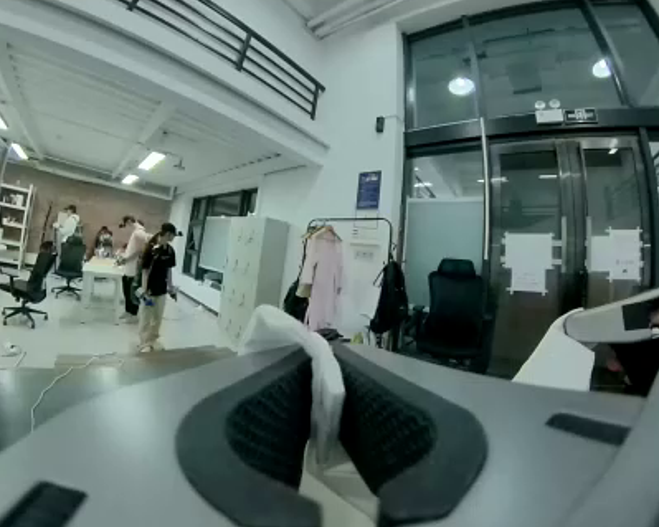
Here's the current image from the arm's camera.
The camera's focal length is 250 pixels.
1. Tell me how far it is between the clothes rack at (x=349, y=268) and pixel (x=303, y=121). [feet]
About 6.3 feet
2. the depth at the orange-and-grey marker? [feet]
This image doesn't seem to have an orange-and-grey marker in it.
